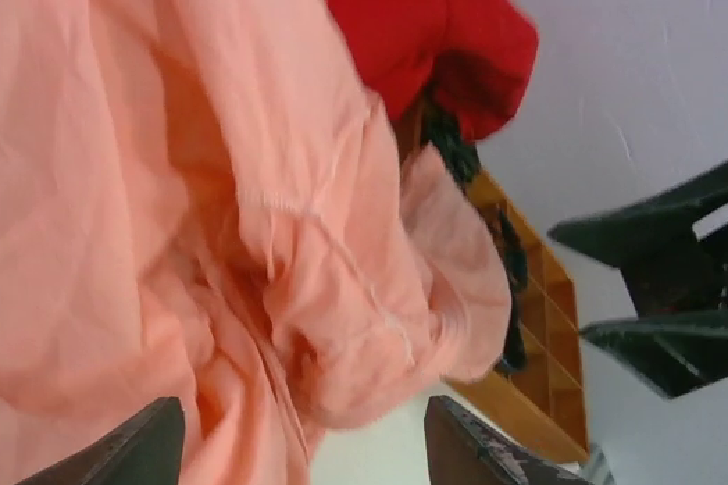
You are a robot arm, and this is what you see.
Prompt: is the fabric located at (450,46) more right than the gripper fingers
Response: Yes

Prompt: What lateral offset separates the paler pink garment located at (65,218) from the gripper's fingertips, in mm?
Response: Left by 99 mm

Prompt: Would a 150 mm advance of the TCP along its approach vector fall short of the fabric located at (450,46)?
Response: Yes

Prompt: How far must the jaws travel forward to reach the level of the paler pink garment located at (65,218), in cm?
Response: Approximately 11.5 cm

